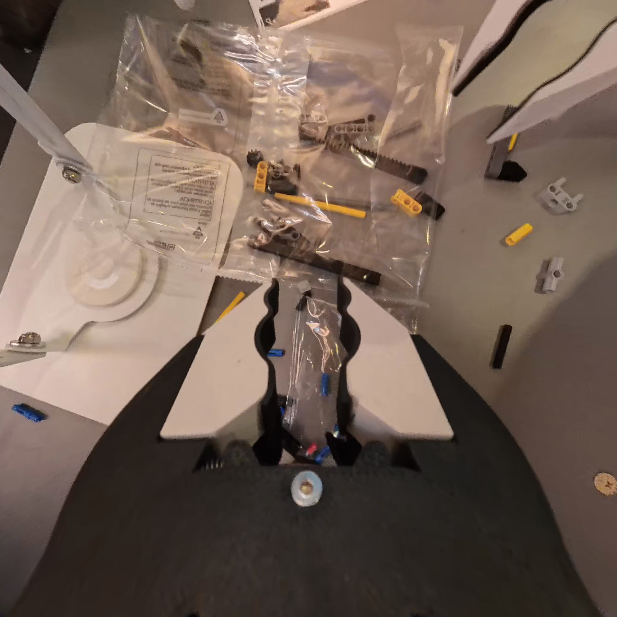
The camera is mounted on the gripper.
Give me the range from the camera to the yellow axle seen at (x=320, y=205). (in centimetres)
About 20.0 cm from the camera.
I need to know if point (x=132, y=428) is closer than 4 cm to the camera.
No
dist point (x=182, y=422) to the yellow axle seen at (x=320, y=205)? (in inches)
The distance is about 7.0 in.
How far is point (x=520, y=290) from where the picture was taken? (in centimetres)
Maybe 18.5 cm.
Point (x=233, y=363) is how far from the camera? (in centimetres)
Approximately 8.1 cm.
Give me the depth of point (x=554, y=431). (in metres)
Point (x=554, y=431) sits about 0.175 m away.
